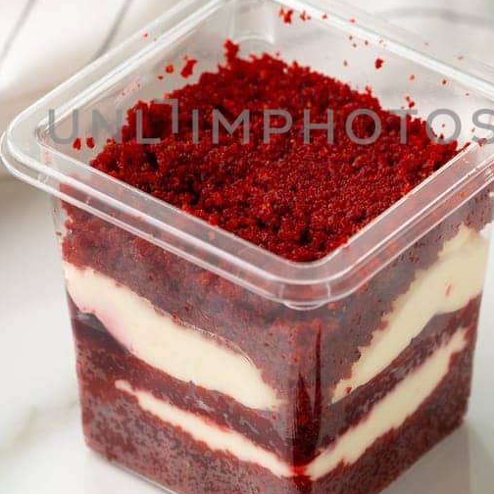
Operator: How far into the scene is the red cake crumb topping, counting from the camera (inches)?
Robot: I'd say 19.8 in.
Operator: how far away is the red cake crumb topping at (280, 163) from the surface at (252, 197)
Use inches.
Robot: Just about 0.5 in.
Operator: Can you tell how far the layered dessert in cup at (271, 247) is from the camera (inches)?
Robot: The depth is 18.8 in.
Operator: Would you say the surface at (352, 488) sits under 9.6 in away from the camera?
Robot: No
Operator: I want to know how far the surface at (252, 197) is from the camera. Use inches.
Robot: 19.3 in.
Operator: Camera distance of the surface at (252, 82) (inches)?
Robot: The surface at (252, 82) sits about 20.6 in away.
